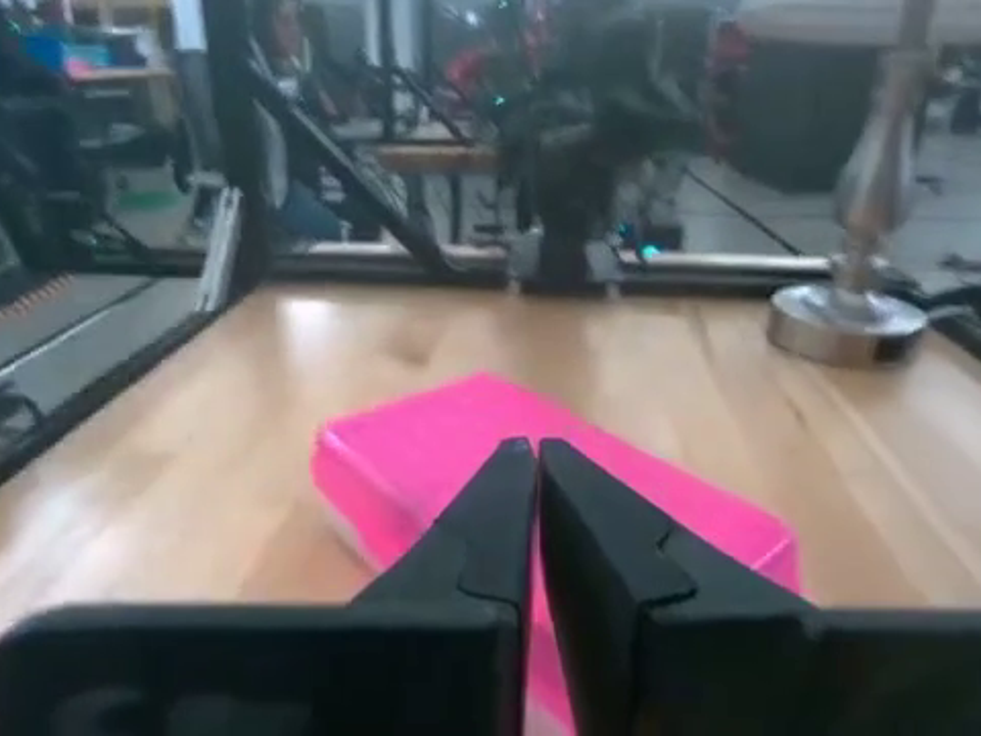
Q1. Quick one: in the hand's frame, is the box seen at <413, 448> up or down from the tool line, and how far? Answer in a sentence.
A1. For the arm to point straight at the box seen at <413, 448>, its up/down shift in the gripper's frame is 9.7 cm down.

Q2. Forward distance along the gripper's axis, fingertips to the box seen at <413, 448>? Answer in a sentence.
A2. The fingertips would draw level with the box seen at <413, 448> after a forward move of 19.3 cm.

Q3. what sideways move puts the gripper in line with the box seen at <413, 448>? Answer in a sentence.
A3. Relative to the jaws, the side-to-side position of the box seen at <413, 448> is 4.0 cm to the left.

